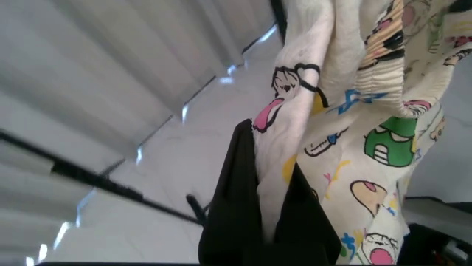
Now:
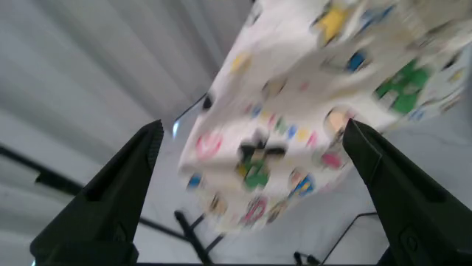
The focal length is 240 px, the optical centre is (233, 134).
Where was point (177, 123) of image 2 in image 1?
[186, 108]
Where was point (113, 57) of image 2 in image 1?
[119, 41]
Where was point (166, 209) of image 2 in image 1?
[177, 193]
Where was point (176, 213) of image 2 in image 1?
[188, 197]
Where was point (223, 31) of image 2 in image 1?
[232, 10]
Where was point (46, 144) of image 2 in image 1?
[58, 130]
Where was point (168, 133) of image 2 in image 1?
[177, 117]
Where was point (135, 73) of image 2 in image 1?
[142, 57]
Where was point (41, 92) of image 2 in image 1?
[51, 79]
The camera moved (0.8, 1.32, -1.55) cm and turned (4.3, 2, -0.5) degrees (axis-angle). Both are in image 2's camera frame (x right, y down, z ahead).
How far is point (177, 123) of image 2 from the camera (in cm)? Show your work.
In image 1: (186, 108)
Lens distortion: small
Corrected for the turn = (186, 108) rotated by (-4.3, -2, 0.5) degrees = (178, 126)
Disparity in y = 126 - 123 = 3 px, too small to triangulate
Depth by eye ~ 162.8 cm
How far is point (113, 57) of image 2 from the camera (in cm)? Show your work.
In image 1: (119, 41)
Lens distortion: small
Corrected for the turn = (119, 41) rotated by (-4.3, -2, 0.5) degrees = (112, 59)
Disparity in y = 59 - 57 = 2 px, too small to triangulate
Depth by eye ~ 121.0 cm
